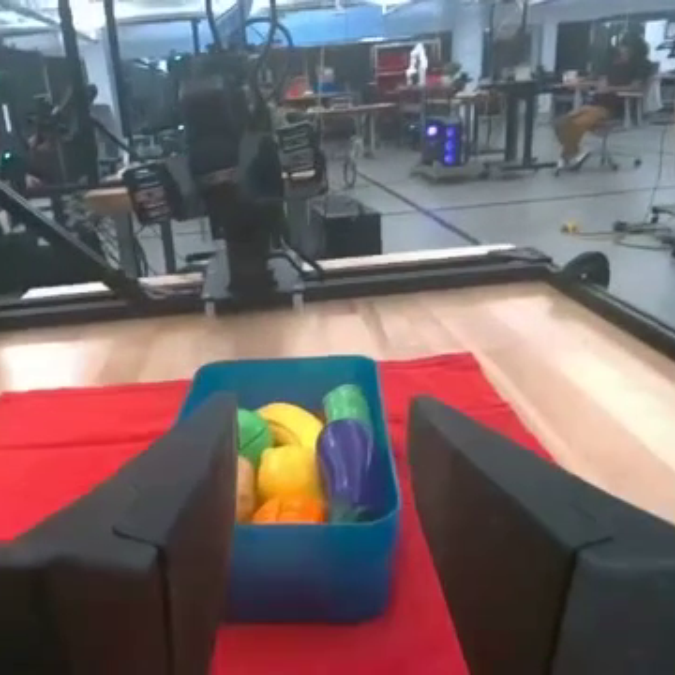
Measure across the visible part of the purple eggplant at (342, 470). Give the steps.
Actual span ≈ 2.8 cm
Opposite edges: (319, 470), (370, 470)
Span in the image = 370 - 319 = 51 px
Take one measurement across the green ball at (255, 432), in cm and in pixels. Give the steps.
Actual span ≈ 3.3 cm
Opposite edges: (255, 413), (255, 464)
Span in the image = 464 - 413 = 51 px
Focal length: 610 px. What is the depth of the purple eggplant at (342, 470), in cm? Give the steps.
Distance = focal length · actual span / span in the image = 610 · 2.8 / 51 = 33.5 cm
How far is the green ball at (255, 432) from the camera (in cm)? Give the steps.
Distance = focal length · actual span / span in the image = 610 · 3.3 / 51 = 39.5 cm
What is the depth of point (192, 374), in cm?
59.0
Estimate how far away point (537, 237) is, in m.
3.604
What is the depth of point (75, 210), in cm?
196.5
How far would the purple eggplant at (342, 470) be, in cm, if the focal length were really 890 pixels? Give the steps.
Distance = focal length · actual span / span in the image = 890 · 2.8 / 51 = 48.9 cm
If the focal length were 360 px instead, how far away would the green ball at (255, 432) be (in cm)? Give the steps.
Distance = focal length · actual span / span in the image = 360 · 3.3 / 51 = 23.3 cm
